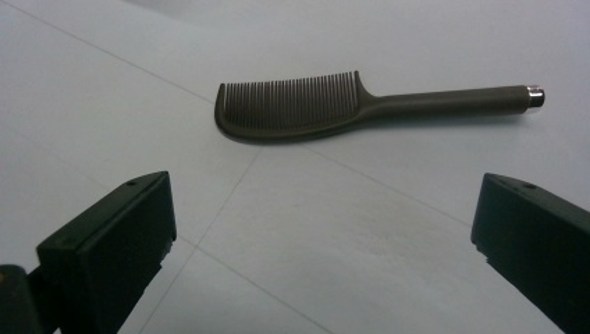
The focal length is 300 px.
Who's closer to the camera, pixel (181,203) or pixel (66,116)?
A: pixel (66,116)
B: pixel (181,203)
B
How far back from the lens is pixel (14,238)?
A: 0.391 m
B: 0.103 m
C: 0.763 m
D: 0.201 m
D
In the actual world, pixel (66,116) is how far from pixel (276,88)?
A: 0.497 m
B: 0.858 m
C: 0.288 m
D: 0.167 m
D
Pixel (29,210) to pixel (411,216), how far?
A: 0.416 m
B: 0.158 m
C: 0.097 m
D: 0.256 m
D
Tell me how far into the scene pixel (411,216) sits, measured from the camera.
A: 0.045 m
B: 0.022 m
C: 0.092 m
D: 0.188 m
D
